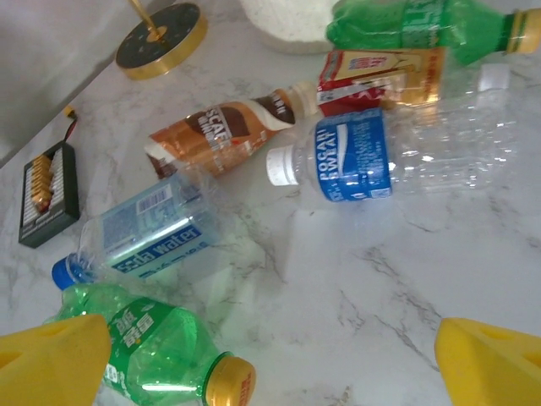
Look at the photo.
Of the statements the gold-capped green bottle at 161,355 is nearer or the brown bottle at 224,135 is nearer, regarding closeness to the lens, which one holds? the gold-capped green bottle is nearer
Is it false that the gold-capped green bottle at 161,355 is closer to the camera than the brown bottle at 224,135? no
